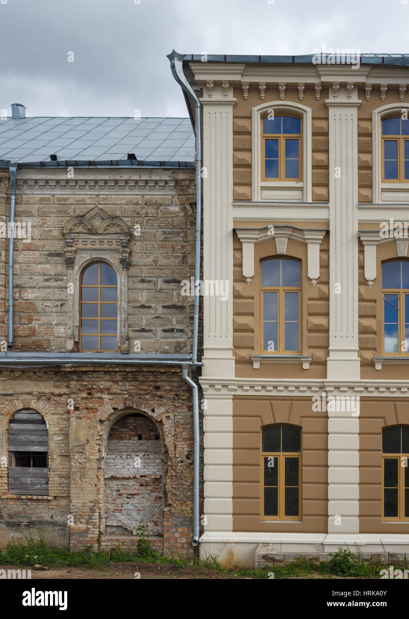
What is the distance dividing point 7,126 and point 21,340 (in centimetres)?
839

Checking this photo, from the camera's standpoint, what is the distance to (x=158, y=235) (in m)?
13.7

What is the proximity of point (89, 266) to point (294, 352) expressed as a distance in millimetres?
5580

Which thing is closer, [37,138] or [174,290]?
[174,290]

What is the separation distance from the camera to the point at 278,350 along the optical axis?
498 inches

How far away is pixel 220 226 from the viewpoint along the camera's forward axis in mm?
12594

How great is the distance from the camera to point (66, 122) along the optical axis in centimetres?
1830

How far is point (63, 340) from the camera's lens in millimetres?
13609

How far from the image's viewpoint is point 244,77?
12.6m

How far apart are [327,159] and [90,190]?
5868mm

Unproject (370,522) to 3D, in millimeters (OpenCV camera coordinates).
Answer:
(3709, 4761, 12164)

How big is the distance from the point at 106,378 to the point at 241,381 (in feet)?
10.5

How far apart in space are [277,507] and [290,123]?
354 inches

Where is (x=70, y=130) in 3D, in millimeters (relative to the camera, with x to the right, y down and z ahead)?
(-4288, -5739, 17438)

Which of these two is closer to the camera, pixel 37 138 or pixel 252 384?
pixel 252 384

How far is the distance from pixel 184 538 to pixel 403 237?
8.52 meters

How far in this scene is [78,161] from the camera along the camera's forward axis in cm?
1341

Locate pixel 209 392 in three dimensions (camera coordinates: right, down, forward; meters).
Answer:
(0.12, 1.89, 12.39)

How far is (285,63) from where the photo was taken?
12.4 m

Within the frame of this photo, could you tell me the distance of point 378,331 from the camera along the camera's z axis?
12.5 m

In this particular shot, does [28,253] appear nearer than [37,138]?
Yes
